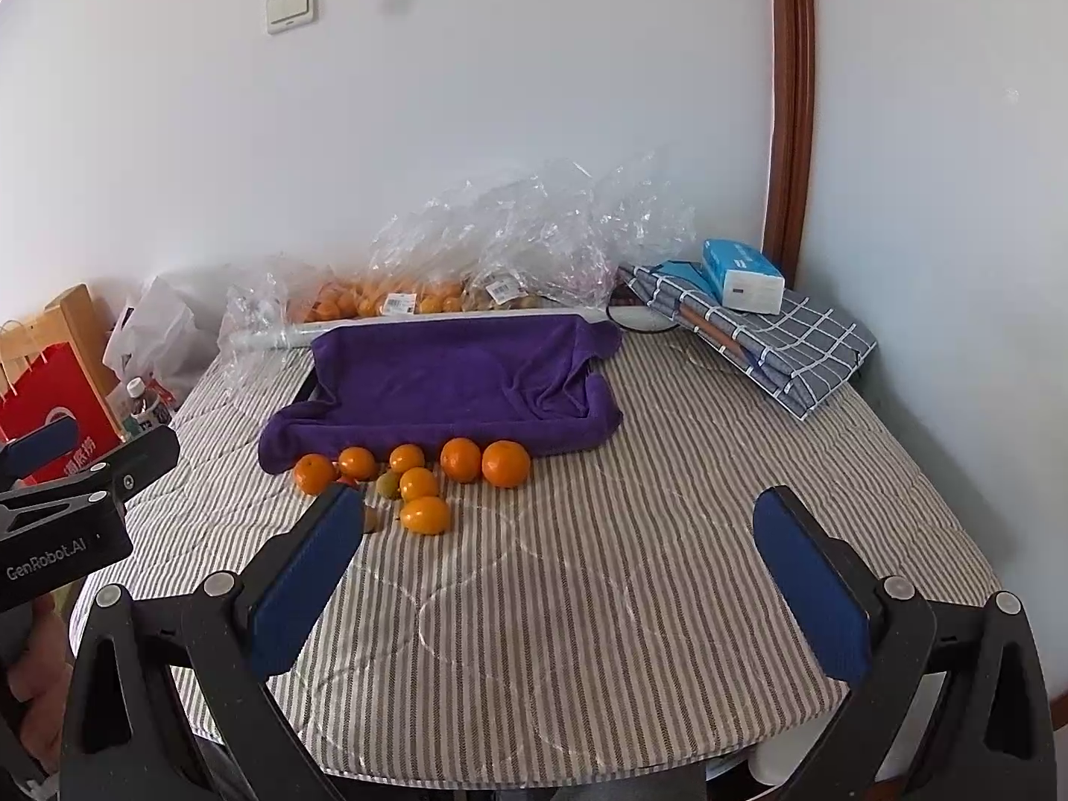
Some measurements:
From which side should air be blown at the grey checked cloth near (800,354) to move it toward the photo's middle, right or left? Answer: Right
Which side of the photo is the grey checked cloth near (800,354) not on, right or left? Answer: Left
